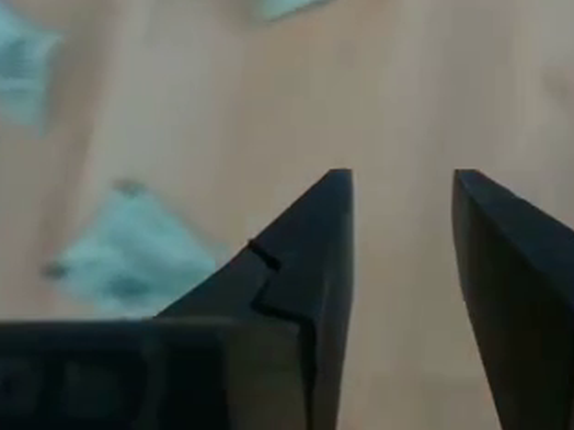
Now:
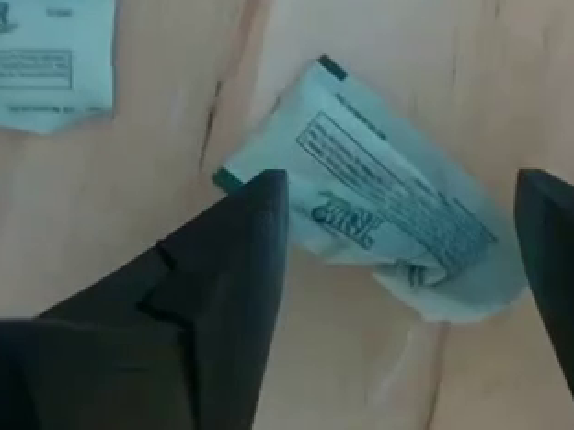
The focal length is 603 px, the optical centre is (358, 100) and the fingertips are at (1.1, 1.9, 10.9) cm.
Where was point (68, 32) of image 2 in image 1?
out of view
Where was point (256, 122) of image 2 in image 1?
[78, 229]
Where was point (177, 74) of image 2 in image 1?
[25, 200]
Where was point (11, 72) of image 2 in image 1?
out of view
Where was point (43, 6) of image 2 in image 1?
out of view
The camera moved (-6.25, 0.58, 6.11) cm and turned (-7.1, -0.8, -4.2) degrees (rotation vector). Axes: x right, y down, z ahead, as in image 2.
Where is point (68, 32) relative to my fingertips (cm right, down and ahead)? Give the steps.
Same point in image 1: out of view, so can't triangulate
Depth by eye ≈ 12.3 cm
Right of the camera = (x - centre x) · depth / focal length = (68 - 358) · 12.3 / 603 = -5.9 cm
Down from the camera = (y - centre y) · depth / focal length = (32 - 100) · 12.3 / 603 = -1.4 cm
Offset = (right, down, depth) - fingertips = (-5.9, -1.4, 12.3) - (1.1, 1.9, 10.9) = (-7.0, -3.3, 1.4) cm
Would the fingertips close on that exact spot? no
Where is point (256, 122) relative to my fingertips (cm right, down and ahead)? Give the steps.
Same point in image 1: (78, 229)
Lens distortion: small
Without the rotation = (78, 229) rotated by (7.1, 0.8, 4.2) degrees = (87, 132)
Disparity in x = 87 - 256 = -169 px
Pixels from centre = 87 - 358 = -271 px
Depth = (focal length · move right - pixels from centre · move ahead) / disparity = (603 · (-6.25) - (-271) · 6.11) / (-169) = (-3768.75 - (-1655.81)) / (-169) = -2112.94 / (-169) = 12.5 cm
Right of the camera = (x - centre x) · depth / focal length = (256 - 358) · 12.5 / 603 = -2.1 cm
Down from the camera = (y - centre y) · depth / focal length = (122 - 100) · 12.5 / 603 = 0.5 cm
Offset = (right, down, depth) - fingertips = (-2.1, 0.5, 12.5) - (1.1, 1.9, 10.9) = (-3.2, -1.4, 1.6) cm
Would the fingertips close on that exact spot? no
